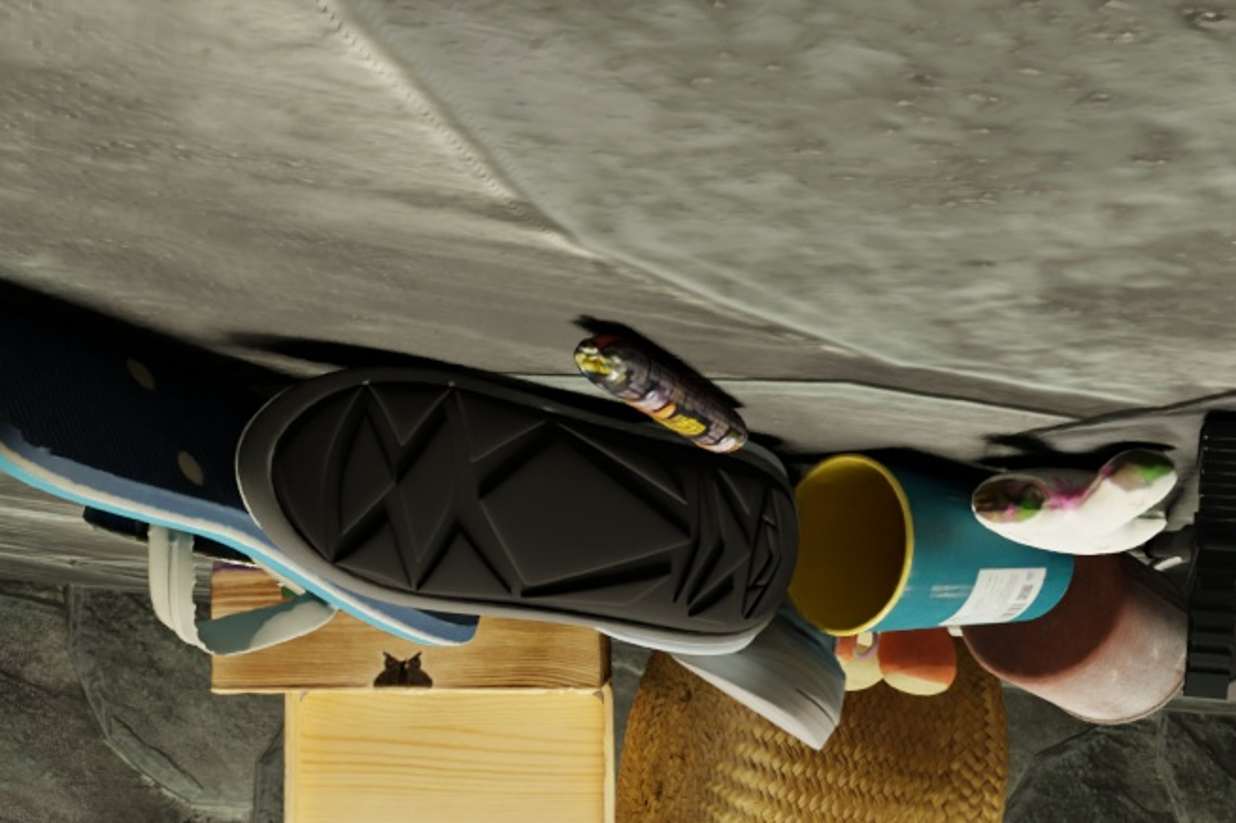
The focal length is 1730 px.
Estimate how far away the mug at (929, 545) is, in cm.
77.3
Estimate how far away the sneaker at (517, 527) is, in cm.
73.5
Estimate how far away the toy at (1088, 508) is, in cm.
71.2
